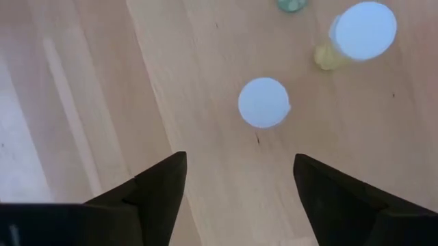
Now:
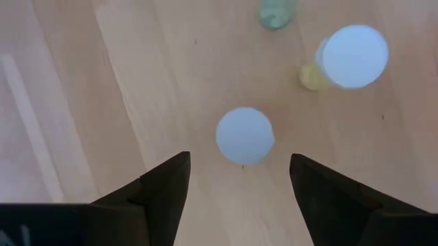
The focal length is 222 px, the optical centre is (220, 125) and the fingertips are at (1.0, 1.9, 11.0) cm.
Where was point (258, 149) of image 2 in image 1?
[275, 115]
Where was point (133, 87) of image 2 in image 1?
[160, 67]
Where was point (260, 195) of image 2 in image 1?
[274, 167]
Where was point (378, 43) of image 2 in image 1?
[386, 16]
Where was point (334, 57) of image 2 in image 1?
[346, 30]
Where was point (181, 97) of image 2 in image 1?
[204, 75]
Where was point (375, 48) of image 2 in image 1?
[383, 20]
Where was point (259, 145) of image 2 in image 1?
[275, 110]
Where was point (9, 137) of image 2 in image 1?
[50, 118]
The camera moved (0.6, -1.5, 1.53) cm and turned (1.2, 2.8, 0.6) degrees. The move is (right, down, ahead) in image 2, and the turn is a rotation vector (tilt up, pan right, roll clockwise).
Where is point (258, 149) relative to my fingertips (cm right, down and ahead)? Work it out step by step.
In image 1: (275, 115)
Lens distortion: small
With the camera's turn undone = (275, 115) rotated by (-1.2, -2.8, -0.6) degrees = (263, 119)
Shift in y = 119 - 149 = -30 px
Pixels from centre = 119 - 125 = -6 px
Depth = (focal length * move down - pixels from centre * move ahead) / shift = (222 * (-1.5) - (-6) * 1.53) / (-30) = (-333 - (-9.18)) / (-30) = -323.82 / (-30) = 10.8 cm
Right of the camera = (x - centre x) * depth / focal length = (258 - 220) * 10.8 / 222 = 1.8 cm
Down from the camera = (y - centre y) * depth / focal length = (149 - 125) * 10.8 / 222 = 1.2 cm
Offset = (right, down, depth) - fingertips = (1.8, 1.2, 10.8) - (1.0, 1.9, 11.0) = (0.8, -0.7, -0.2) cm
Would the fingertips close on that exact spot? yes
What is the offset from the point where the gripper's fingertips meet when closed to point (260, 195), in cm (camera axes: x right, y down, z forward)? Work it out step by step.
In image 1: (274, 167)
Lens distortion: small
With the camera's turn undone = (274, 167) rotated by (-1.2, -2.8, -0.6) degrees = (263, 171)
Shift in y = 171 - 195 = -24 px
Pixels from centre = 171 - 125 = 46 px
Depth = (focal length * move down - pixels from centre * move ahead) / shift = (222 * (-1.5) - 46 * 1.53) / (-24) = (-333 - 70.38) / (-24) = -403.38 / (-24) = 16.8 cm
Right of the camera = (x - centre x) * depth / focal length = (260 - 220) * 16.8 / 222 = 3.0 cm
Down from the camera = (y - centre y) * depth / focal length = (195 - 125) * 16.8 / 222 = 5.3 cm
Offset = (right, down, depth) - fingertips = (3.0, 5.3, 16.8) - (1.0, 1.9, 11.0) = (2.0, 3.4, 5.8) cm
Would the fingertips close on that exact spot? no
